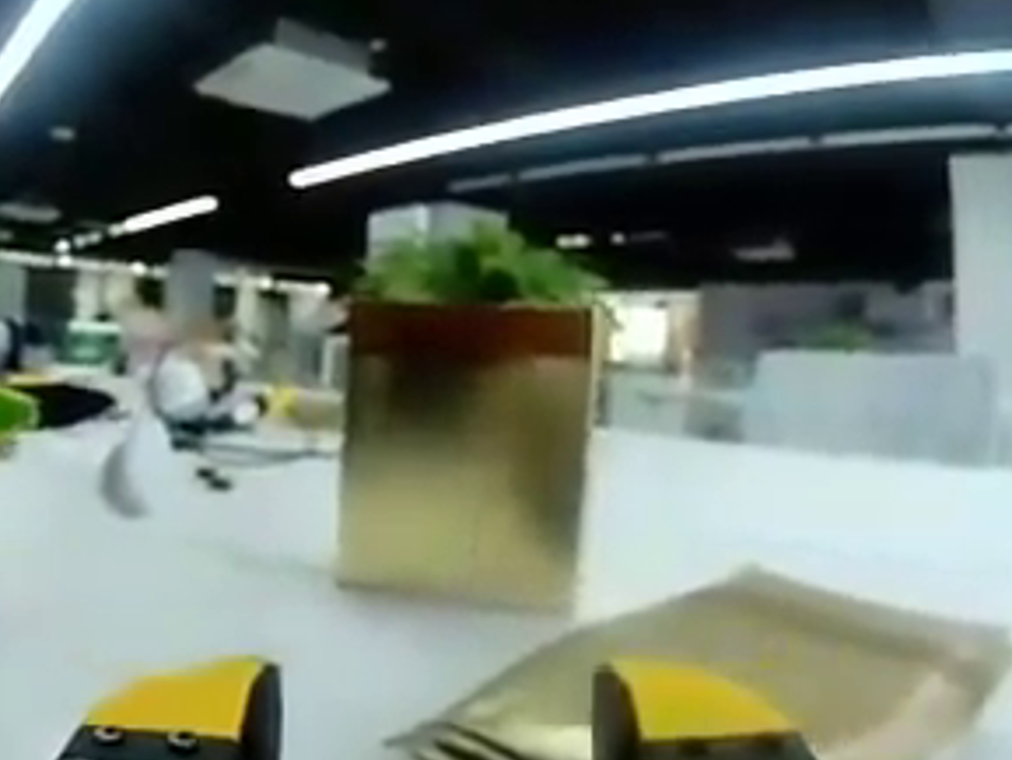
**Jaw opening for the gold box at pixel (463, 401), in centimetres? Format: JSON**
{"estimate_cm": 11.7}

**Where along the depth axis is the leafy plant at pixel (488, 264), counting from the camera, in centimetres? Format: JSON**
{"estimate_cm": 99.9}

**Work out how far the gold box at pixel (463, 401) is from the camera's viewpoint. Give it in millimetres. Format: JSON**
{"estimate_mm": 348}

